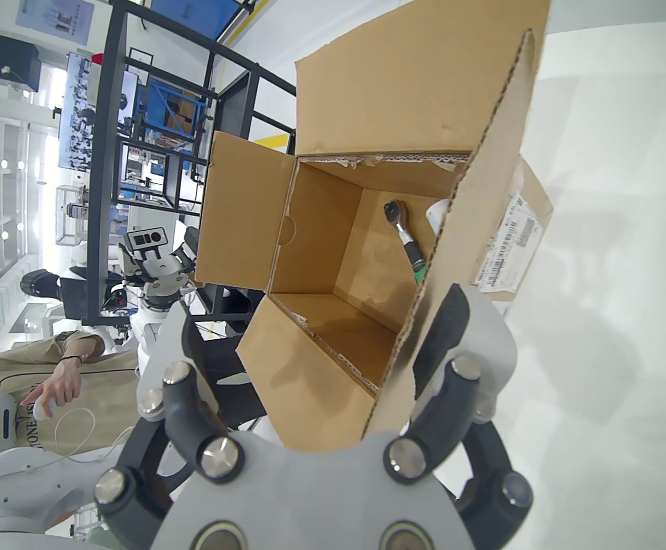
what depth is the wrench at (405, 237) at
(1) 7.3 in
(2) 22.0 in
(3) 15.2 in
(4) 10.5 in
3
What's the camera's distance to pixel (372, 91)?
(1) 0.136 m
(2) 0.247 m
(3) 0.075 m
2
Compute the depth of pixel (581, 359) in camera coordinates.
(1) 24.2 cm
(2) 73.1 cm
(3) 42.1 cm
1
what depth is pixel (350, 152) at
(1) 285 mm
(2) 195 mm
1
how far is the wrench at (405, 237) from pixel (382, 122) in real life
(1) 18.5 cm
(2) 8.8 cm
1
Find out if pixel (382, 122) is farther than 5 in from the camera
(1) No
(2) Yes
2
